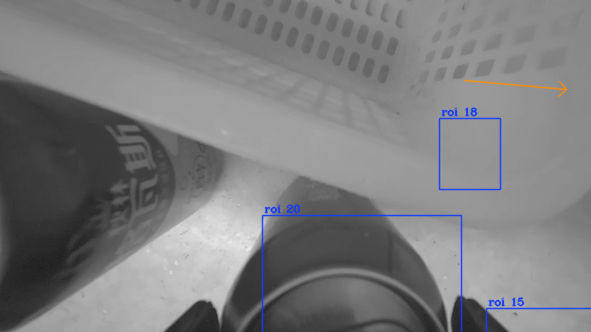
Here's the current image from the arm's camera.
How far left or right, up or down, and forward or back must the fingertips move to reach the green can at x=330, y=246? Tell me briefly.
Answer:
Roughly 2mm to the left, 32mm up and 8mm back.
